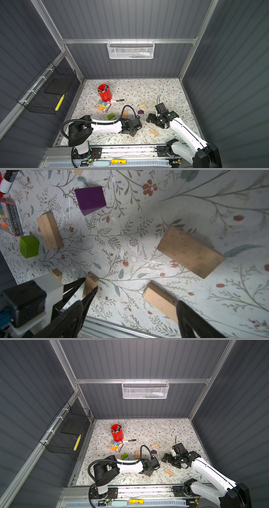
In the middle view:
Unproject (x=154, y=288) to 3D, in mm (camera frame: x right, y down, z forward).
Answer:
(40, 57, 155)

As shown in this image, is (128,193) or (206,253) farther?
(128,193)

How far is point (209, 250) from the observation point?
0.308ft

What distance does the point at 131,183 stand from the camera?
134mm

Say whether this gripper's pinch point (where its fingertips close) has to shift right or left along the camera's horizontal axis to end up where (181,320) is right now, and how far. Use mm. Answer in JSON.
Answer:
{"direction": "right", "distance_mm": 50}

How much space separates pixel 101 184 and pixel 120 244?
0.095 m

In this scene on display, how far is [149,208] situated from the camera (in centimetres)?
13.3

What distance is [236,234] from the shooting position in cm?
10.4

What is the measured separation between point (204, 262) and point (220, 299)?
0.073 metres

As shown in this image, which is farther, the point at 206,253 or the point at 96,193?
the point at 96,193

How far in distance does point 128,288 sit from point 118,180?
0.176 meters

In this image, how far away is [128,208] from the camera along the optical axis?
5.72 inches

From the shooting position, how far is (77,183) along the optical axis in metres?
0.171

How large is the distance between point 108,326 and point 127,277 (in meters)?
0.169

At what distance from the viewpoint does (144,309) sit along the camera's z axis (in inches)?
7.40

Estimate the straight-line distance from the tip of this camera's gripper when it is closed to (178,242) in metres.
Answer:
0.082

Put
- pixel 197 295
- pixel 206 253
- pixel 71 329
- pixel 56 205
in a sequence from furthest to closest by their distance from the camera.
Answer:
pixel 56 205 > pixel 197 295 > pixel 206 253 > pixel 71 329

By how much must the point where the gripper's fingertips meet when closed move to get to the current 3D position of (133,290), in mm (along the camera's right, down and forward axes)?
(8, 21, 92)

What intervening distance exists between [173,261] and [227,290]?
0.236 feet

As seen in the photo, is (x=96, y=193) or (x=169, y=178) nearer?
(x=169, y=178)

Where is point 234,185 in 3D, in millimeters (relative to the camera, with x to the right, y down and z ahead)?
(105, -62, 95)

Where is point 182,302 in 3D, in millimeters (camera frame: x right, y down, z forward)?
(50, 44, 88)

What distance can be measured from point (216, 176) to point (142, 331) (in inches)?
10.54

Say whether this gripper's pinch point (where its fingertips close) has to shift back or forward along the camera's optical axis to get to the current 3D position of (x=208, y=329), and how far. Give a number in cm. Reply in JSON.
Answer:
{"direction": "back", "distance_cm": 3.3}

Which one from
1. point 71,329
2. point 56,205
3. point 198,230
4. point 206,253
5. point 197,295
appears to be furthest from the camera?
point 56,205

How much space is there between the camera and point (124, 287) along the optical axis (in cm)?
19.4

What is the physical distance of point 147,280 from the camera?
0.167 m
